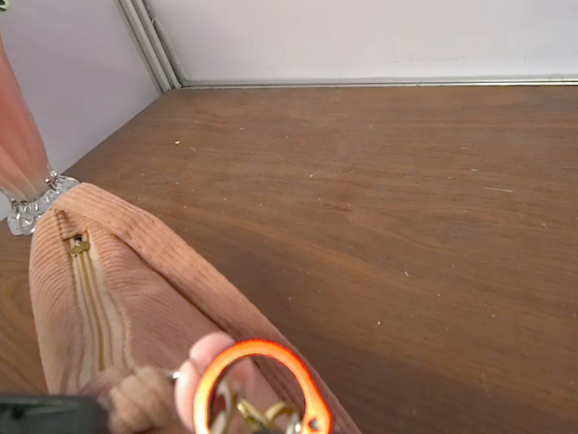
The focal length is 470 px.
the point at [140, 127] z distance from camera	77.9 centimeters.
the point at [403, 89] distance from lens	57.0 centimeters.
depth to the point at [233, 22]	68.0 centimeters.
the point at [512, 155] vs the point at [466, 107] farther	The point at [466, 107].
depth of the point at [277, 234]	44.7 centimeters.
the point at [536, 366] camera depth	27.0 centimeters.
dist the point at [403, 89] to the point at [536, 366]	37.3 centimeters.
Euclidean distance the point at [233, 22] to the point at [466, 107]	36.4 centimeters.
